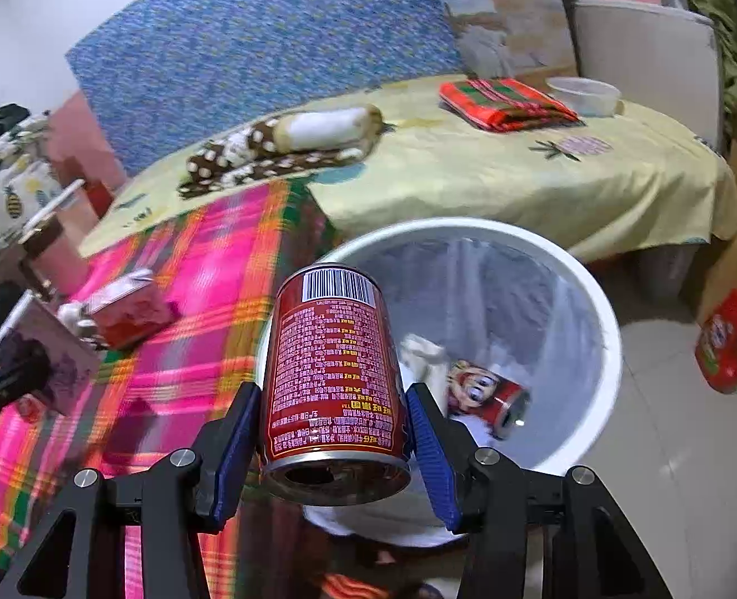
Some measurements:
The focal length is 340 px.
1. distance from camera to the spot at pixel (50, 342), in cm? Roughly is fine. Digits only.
13
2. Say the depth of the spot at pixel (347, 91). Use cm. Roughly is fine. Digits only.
121
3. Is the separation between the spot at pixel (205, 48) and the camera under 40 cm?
no
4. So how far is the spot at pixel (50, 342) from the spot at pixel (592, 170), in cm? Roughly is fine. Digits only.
72
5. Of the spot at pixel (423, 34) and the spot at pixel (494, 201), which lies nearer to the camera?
spot at pixel (494, 201)
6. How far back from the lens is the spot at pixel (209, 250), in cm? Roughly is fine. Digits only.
37
